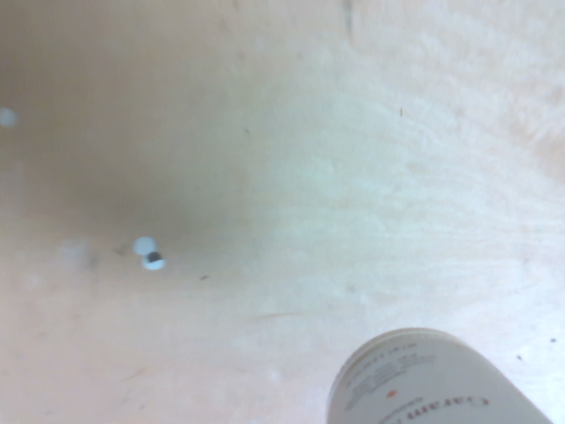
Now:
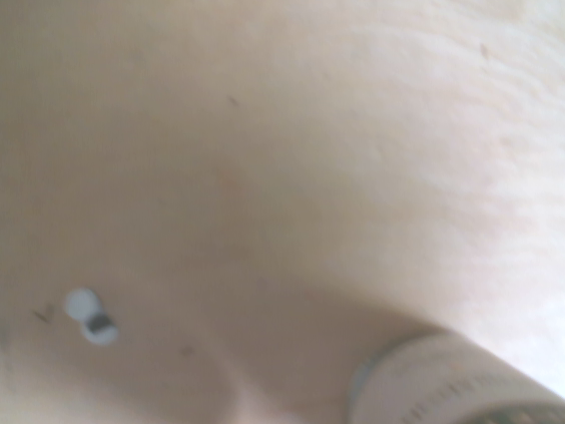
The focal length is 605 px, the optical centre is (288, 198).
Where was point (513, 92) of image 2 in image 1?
[417, 137]
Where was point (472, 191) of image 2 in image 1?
[388, 194]
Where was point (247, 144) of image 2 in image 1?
[257, 157]
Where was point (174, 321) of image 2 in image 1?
[206, 258]
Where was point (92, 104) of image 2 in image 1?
[169, 127]
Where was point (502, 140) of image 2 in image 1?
[408, 165]
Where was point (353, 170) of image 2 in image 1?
[318, 177]
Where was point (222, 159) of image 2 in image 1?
[242, 165]
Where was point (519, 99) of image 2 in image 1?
[420, 142]
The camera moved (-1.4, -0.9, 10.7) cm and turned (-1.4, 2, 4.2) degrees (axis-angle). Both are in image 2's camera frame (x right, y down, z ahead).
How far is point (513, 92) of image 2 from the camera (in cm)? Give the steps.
Same point in image 1: (417, 137)
Lens distortion: small
With the camera's turn undone = (417, 137) rotated by (1.4, -2, -4.2) degrees = (390, 114)
Parallax in x = 390 - 513 = -123 px
Pixels from centre = 390 - 288 = 102 px
Depth = (focal length · move right - pixels from centre · move ahead) / parallax = (605 · (-1.4) - 102 · 10.7) / (-123) = (-847 - 1091.4) / (-123) = -1938.4 / (-123) = 15.8 cm
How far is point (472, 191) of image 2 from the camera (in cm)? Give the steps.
Same point in image 1: (388, 194)
Lens distortion: small
With the camera's turn undone = (388, 194) rotated by (1.4, -2, -4.2) degrees = (365, 173)
Parallax in x = 365 - 472 = -107 px
Pixels from centre = 365 - 288 = 77 px
Depth = (focal length · move right - pixels from centre · move ahead) / parallax = (605 · (-1.4) - 77 · 10.7) / (-107) = (-847 - 823.9) / (-107) = -1670.9 / (-107) = 15.6 cm
